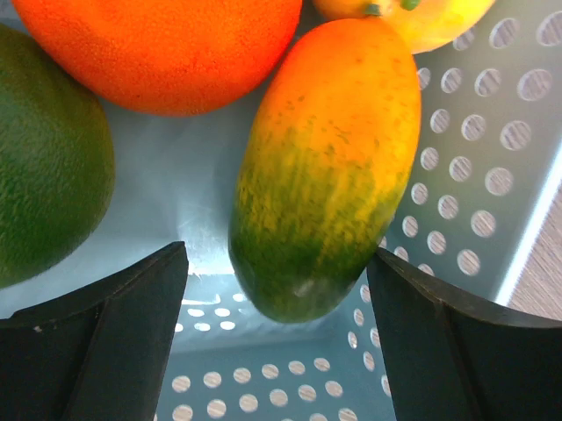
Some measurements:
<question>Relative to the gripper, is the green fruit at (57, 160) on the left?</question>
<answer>yes</answer>
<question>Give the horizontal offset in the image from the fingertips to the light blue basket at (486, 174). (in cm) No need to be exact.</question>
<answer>Probably 7cm right.</answer>
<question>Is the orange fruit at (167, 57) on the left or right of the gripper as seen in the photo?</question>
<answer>Confirmed: left.</answer>
